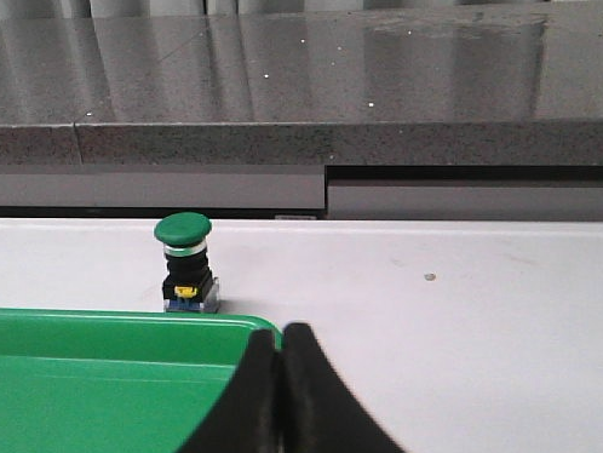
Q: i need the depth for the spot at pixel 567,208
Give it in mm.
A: about 546 mm
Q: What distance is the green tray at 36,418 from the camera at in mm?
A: about 348 mm
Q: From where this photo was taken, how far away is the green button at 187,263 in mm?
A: about 395 mm
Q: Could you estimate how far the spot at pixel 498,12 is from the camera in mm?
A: about 995 mm
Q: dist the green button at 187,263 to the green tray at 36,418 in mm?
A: about 126 mm
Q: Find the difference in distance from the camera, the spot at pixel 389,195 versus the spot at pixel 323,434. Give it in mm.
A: about 477 mm
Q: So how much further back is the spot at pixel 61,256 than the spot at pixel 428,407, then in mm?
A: about 159 mm
